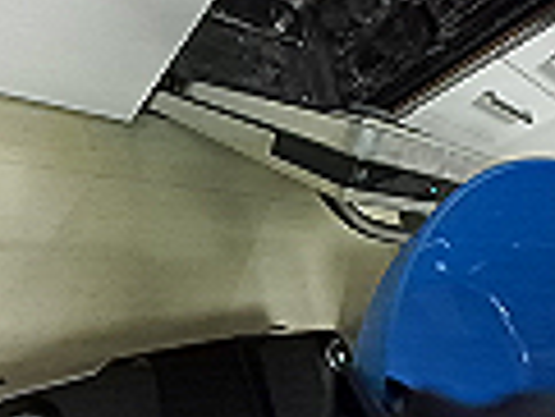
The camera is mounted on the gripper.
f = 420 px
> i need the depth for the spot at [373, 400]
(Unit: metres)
Approximately 0.138 m
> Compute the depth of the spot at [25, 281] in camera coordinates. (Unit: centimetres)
Approximately 82.5 cm
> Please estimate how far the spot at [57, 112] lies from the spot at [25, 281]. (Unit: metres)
Approximately 0.396 m
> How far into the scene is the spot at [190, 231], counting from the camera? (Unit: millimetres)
Approximately 1066 mm
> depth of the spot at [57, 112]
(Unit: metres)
Approximately 0.975 m
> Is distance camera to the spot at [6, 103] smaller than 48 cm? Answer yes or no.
No
